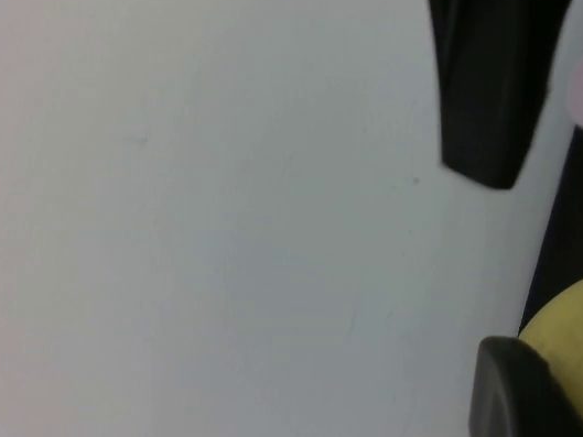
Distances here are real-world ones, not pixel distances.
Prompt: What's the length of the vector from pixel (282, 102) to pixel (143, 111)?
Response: 0.103 m.

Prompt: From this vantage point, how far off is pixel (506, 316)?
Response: 0.616 m.

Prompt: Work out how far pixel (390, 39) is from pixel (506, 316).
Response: 0.275 m.

